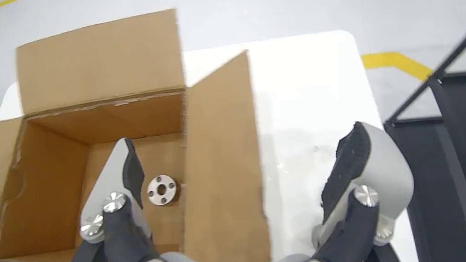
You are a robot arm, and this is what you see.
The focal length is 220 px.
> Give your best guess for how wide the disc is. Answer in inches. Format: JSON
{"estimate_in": 2.3}
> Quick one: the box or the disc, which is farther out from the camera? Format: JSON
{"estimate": "disc"}
